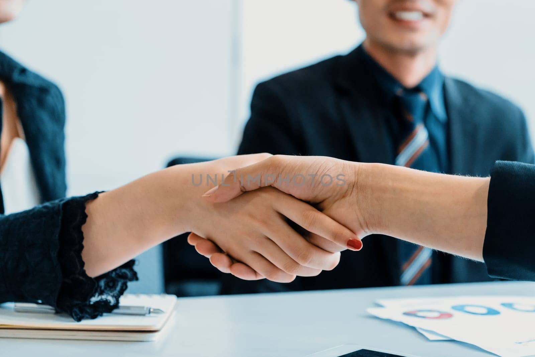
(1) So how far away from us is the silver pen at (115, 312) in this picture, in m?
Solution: 0.698
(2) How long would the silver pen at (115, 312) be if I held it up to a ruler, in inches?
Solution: 5.2
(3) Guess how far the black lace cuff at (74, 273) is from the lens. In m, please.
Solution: 0.698
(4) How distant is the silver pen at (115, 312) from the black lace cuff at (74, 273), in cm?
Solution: 5.0
